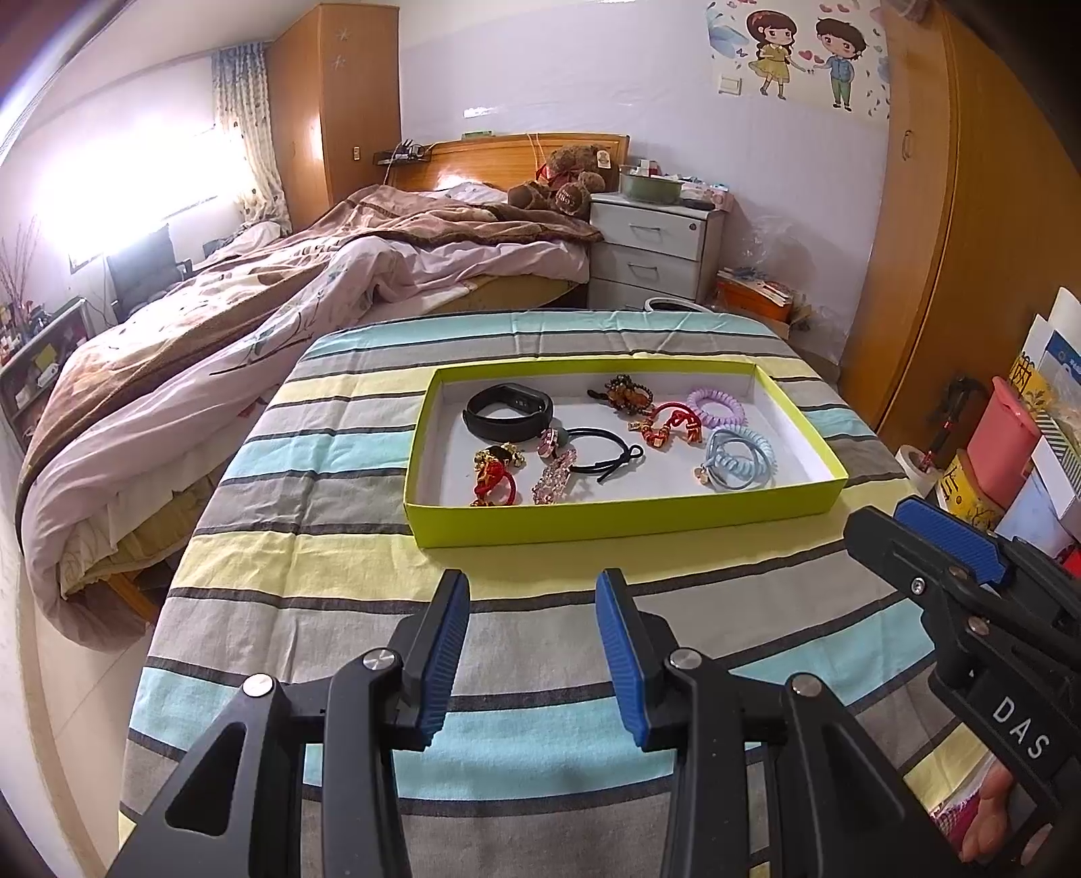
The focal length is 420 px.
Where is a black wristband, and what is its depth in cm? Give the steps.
Pixel: (527, 400)
Endpoints: (462, 414), (552, 411)
Span in pixels = sqrt((552 - 462)^2 + (414 - 411)^2) = 90 px
True span ≈ 6.5 cm
Distance = focal length * true span / span in pixels = 420 * 6.5 / 90 = 30.3 cm
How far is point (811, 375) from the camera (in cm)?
38.6
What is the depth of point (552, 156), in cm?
125.3
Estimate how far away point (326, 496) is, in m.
0.252
